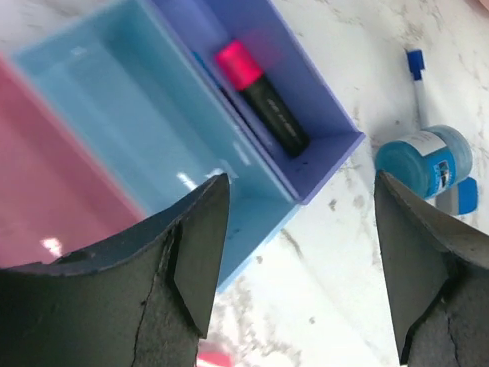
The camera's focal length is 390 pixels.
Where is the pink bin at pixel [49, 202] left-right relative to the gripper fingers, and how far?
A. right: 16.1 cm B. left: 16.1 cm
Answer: B
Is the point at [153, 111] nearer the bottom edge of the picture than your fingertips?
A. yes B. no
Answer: B
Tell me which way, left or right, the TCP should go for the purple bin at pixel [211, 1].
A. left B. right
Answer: A
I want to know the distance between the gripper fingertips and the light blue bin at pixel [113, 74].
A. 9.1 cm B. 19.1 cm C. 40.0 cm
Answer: B
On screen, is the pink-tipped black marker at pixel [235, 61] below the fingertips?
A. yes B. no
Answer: B
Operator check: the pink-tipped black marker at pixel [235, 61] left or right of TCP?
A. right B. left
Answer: B
